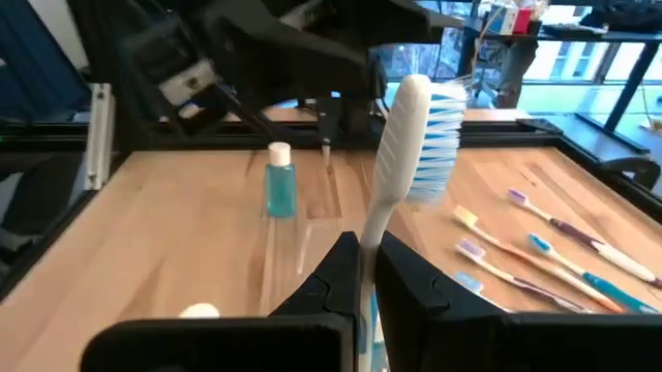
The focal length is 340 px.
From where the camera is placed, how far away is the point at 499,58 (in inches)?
101.86

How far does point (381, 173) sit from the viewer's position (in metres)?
0.086

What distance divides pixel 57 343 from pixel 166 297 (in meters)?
0.081

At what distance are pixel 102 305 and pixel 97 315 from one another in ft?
0.035

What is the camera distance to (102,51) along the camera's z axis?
1.446 ft

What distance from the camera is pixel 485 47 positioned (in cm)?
257.2

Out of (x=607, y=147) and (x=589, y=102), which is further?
(x=589, y=102)

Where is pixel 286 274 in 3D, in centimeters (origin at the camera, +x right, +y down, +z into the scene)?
(-5.2, 8.8, 33.5)

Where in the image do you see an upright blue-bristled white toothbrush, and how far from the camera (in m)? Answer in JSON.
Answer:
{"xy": [411, 134], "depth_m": 0.079}

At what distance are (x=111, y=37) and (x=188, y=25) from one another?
0.360 metres

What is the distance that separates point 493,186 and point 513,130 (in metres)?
0.215

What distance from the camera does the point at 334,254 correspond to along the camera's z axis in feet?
0.281

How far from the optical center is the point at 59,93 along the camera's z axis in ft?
7.926

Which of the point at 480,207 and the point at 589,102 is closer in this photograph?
the point at 480,207

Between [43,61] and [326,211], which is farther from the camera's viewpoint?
[43,61]

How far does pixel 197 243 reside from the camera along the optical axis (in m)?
0.365

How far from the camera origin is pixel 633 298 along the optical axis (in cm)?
31.2

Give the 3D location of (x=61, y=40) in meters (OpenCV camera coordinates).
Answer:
(-2.092, -1.100, 2.505)
